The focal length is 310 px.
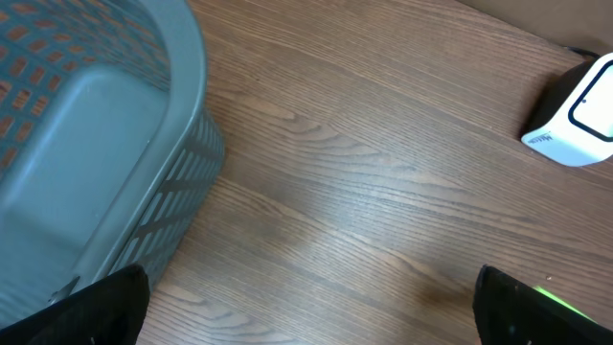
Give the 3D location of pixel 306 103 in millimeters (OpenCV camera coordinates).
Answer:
(-5, -101, 444)

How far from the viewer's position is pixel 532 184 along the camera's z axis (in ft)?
1.456

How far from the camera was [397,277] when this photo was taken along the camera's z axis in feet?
1.415

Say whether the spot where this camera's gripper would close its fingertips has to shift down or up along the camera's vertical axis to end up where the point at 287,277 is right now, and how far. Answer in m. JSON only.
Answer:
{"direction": "down", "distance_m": 0.109}

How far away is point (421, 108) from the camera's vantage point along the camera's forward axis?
0.447m

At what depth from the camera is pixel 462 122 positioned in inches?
17.61

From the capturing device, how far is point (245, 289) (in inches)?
16.78

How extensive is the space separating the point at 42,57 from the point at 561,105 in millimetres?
642

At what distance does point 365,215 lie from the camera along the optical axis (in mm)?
436

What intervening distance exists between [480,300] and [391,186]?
36.0 cm

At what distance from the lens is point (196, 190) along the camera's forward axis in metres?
0.331

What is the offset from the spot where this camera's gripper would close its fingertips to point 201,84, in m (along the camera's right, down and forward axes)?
(-0.055, -0.080, 0.065)

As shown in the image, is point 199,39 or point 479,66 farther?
point 479,66

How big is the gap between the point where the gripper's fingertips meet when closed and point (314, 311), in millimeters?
366

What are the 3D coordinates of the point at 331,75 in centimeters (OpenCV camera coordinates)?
(3.2, -14.2, 44.8)

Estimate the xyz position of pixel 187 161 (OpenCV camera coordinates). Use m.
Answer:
(-0.097, -0.010, 0.247)

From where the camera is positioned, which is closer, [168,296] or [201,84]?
[201,84]

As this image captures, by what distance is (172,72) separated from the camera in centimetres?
15.9

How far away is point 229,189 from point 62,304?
14.59 inches

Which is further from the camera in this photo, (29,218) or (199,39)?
(29,218)

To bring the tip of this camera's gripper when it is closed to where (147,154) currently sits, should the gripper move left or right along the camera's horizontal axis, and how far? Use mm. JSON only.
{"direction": "left", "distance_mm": 82}

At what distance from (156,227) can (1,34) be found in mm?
276

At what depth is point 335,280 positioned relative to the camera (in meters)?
0.429

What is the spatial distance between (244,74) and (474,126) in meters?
0.340

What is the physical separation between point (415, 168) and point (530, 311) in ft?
1.268
